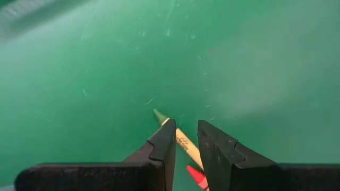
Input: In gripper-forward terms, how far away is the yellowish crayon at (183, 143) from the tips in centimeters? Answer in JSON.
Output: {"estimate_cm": 2.0}
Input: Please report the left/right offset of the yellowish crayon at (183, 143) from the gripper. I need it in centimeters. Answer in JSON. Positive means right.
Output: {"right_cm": -0.1}
